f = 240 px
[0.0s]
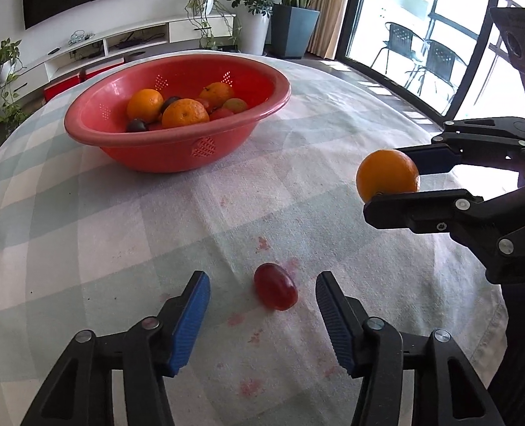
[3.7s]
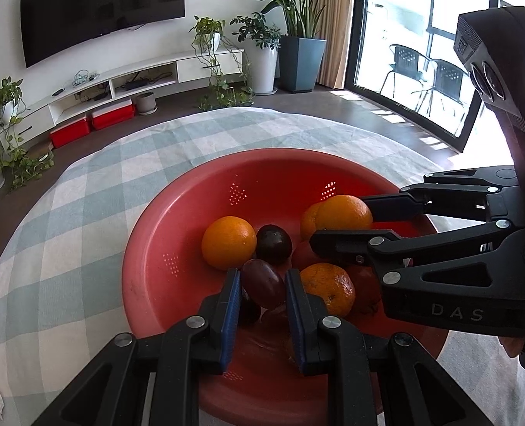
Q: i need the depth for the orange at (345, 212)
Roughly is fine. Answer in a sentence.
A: I'd estimate 141 mm.
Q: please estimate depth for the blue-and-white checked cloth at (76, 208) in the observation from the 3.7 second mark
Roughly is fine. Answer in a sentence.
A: The camera is 216 mm from the blue-and-white checked cloth at (76, 208) in the observation from the 3.7 second mark.
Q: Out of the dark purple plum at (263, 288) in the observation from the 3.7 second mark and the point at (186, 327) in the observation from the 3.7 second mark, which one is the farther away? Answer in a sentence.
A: It would be the dark purple plum at (263, 288) in the observation from the 3.7 second mark.
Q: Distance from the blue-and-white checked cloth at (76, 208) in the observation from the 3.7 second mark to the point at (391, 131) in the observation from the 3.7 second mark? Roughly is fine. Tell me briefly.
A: About 1871 mm apart.
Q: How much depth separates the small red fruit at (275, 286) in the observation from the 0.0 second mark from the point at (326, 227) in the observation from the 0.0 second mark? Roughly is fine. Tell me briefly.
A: About 45 mm.
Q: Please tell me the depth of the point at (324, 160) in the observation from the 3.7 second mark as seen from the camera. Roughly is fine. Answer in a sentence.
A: It's 191 mm away.
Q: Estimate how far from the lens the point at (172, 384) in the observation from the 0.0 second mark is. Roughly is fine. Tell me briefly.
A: Maybe 91 mm.
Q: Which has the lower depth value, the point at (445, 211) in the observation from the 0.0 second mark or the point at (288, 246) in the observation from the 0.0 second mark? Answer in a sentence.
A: The point at (445, 211) in the observation from the 0.0 second mark sits closer.
